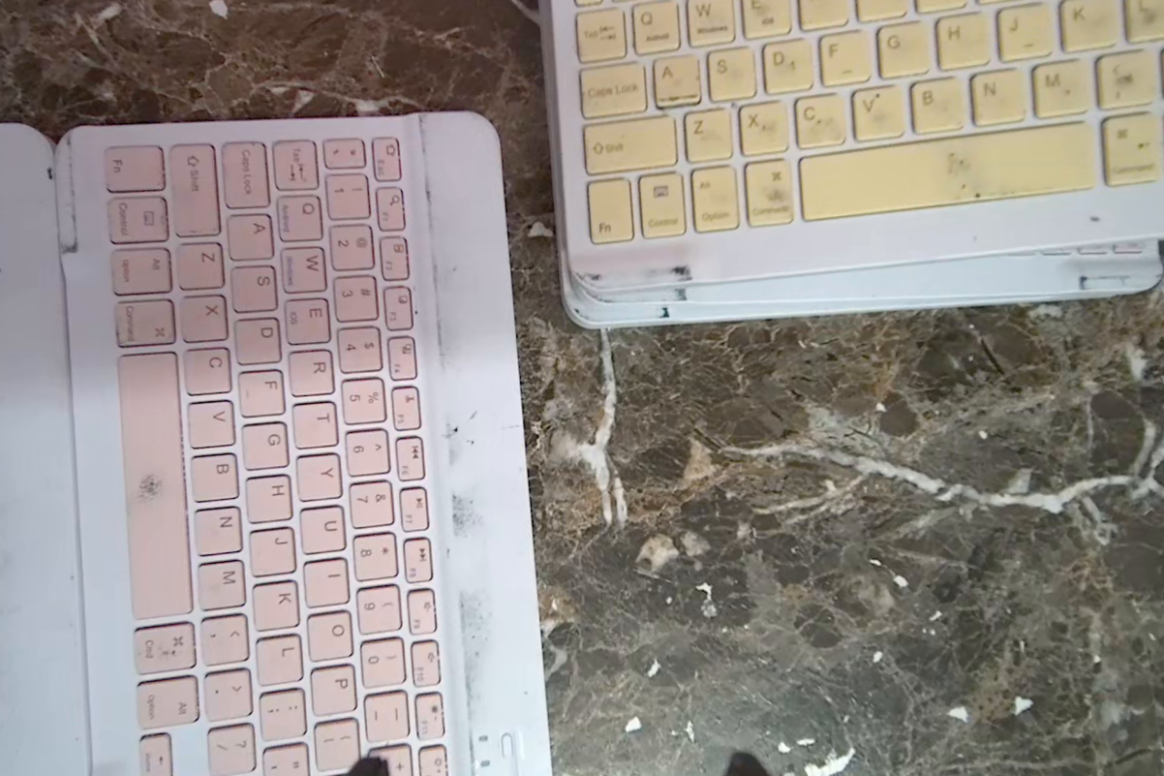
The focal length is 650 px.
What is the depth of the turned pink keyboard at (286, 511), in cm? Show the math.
Real span ≈ 10.0 cm
Opposite edges: (128, 520), (433, 504)
Span in the image = sqrt((433 - 128)^2 + (520 - 504)^2) = 305 px
Distance from the camera = focal length * real span / span in the image = 650 * 10.0 / 305 = 21.3 cm
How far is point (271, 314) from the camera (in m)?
0.227
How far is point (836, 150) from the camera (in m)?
0.231
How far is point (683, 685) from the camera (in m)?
0.244
